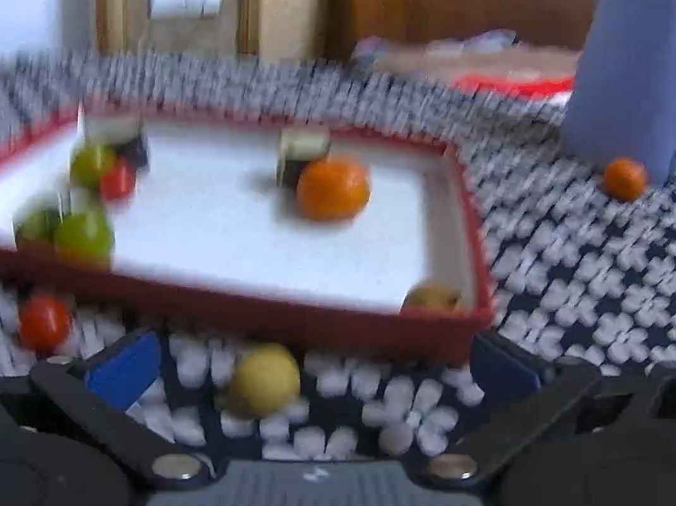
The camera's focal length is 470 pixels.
I'm wondering whether the small orange fruit at x=333, y=189 is less wide than 2.7 centimeters.
A. Yes
B. No
B
Which one is deeper in the image, the red-rimmed white tray or the red tomato at x=45, y=323?
A. the red tomato
B. the red-rimmed white tray
B
The blue pitcher and the small orange fruit at x=333, y=189: which of them is farther from the lens?
A. the small orange fruit
B. the blue pitcher
B
